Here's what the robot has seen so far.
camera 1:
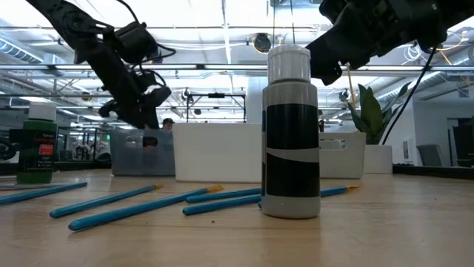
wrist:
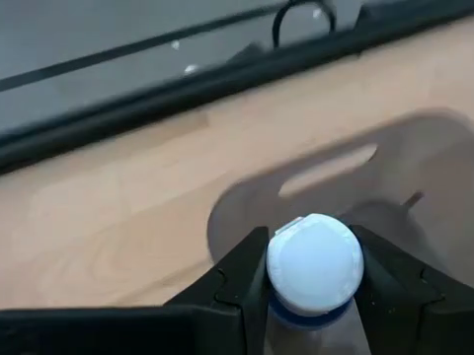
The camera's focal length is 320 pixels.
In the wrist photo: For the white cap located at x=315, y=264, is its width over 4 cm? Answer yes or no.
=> no
